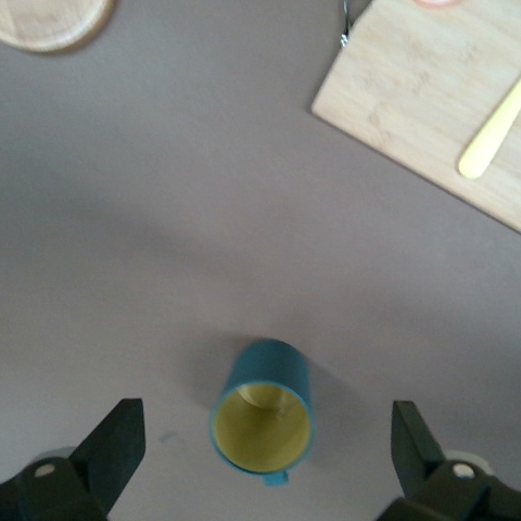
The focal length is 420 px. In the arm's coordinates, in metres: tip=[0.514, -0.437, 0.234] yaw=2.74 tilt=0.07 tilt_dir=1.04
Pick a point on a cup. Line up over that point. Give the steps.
Cup: at (262, 419)
Going straight down, the gripper lands at: (286, 289)
Error right in the picture ~ -0.025 m
Error up in the picture ~ -0.125 m
Picture right, in the arm's axes = (cos(yaw), sin(yaw)) = (cos(2.74), sin(2.74)) = (-0.920, 0.391)
Picture up, in the arm's axes = (-sin(yaw), cos(yaw)) = (-0.391, -0.920)
Move = error right * picture right + error up * picture up = -0.025 * (-0.920, 0.391) + (-0.125) * (-0.391, -0.920) = (0.072, 0.105) m
New position = tip + move = (0.514, -0.437) + (0.072, 0.105) = (0.586, -0.332) m
Length of the move = sqrt(0.072**2 + 0.105**2) = 0.127 m
Lined up already (within 0.02 m)? 0.127 >= 0.02, so no
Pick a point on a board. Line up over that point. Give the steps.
Board: at (507, 141)
Going straight down, the gripper lands at: (286, 289)
Error right in the picture ~ 0.194 m
Error up in the picture ~ 0.131 m
Picture right, in the arm's axes = (cos(yaw), sin(yaw)) = (cos(2.74), sin(2.74)) = (-0.920, 0.391)
Picture up, in the arm's axes = (-sin(yaw), cos(yaw)) = (-0.391, -0.920)
Move = error right * picture right + error up * picture up = 0.194 * (-0.920, 0.391) + 0.131 * (-0.391, -0.920) = (-0.230, -0.045) m
New position = tip + move = (0.514, -0.437) + (-0.230, -0.045) = (0.284, -0.482) m
Length of the move = sqrt((-0.230)**2 + (-0.045)**2) = 0.234 m
Lined up already (within 0.02 m)? 0.234 >= 0.02, so no
